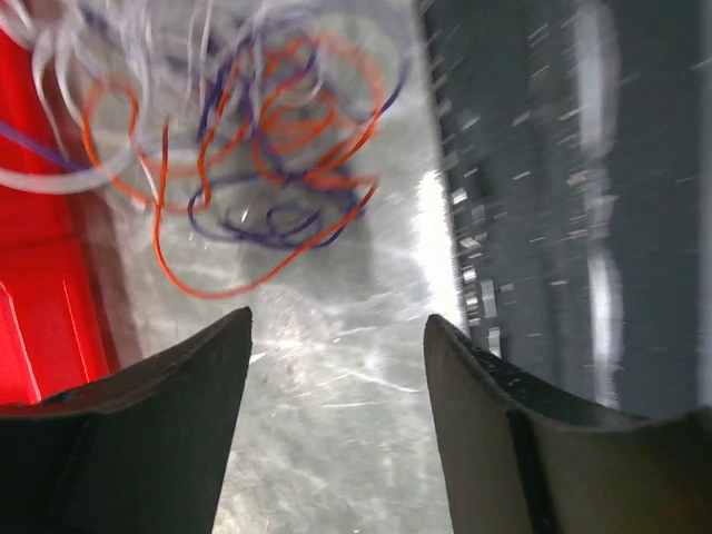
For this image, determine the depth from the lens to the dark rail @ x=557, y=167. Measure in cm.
19.5 centimetres
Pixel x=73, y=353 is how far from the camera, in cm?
17.0 centimetres
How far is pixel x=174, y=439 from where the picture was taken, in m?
0.086 metres
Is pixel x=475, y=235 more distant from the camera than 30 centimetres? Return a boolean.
false
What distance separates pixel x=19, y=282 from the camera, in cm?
15.2 centimetres
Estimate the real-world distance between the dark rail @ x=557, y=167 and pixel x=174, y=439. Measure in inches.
7.3 inches
